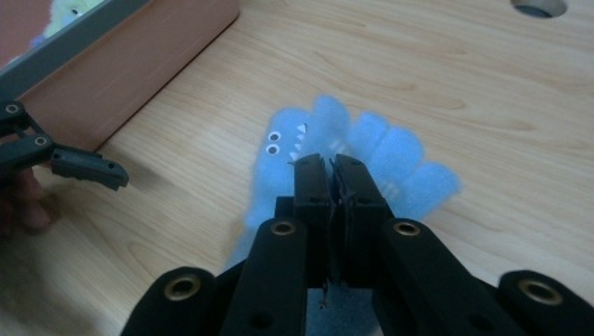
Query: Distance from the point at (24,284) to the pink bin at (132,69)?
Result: A straight line from the pink bin at (132,69) to the point at (24,284) would be 169 mm long.
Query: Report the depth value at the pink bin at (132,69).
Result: The camera is separated from the pink bin at (132,69) by 243 mm.
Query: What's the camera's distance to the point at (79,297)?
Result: Relative to the camera, the point at (79,297) sits at a depth of 192 mm.
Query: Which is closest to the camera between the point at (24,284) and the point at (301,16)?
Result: In the comparison between the point at (24,284) and the point at (301,16), the closer to the camera is the point at (24,284).
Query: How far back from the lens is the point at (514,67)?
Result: Judging by eye, the point at (514,67) is 262 mm from the camera.
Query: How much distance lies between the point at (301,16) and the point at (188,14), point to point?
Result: distance from the point at (301,16) to the point at (188,14) is roughly 119 mm
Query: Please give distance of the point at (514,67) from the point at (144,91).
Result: The segment joining the point at (514,67) and the point at (144,91) has a length of 322 mm.
